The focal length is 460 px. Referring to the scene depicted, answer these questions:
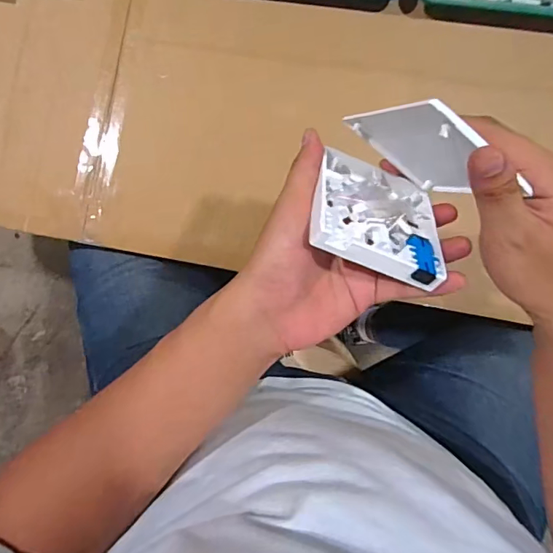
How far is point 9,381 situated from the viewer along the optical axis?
1.29 metres

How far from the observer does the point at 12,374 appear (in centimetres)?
129.1

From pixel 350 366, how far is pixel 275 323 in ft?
1.18

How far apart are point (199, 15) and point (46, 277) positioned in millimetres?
989

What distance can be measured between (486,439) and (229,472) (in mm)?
303

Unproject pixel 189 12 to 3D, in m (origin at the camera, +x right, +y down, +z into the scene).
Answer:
(-0.112, -0.341, 0.533)

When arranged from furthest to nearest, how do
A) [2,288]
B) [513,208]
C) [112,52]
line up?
1. [2,288]
2. [112,52]
3. [513,208]

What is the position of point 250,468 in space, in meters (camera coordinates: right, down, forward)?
(-0.021, 0.123, 0.345)

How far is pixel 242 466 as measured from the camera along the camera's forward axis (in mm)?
347

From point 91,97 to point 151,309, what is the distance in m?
0.28

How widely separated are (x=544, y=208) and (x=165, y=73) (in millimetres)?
450

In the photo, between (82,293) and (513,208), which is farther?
(82,293)

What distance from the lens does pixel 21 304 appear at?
1284mm

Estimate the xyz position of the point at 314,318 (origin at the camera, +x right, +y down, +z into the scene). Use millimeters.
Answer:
(22, 23, 322)

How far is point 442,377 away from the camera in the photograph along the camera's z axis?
568 mm

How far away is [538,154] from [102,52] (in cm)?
50.5

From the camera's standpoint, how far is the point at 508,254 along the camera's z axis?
0.930 feet

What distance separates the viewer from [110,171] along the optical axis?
1.809 feet

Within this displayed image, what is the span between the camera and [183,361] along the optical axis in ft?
1.07

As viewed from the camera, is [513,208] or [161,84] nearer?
[513,208]

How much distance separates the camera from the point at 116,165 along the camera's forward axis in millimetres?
552

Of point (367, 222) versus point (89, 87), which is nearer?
point (367, 222)

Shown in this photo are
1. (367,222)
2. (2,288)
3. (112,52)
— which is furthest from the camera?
(2,288)
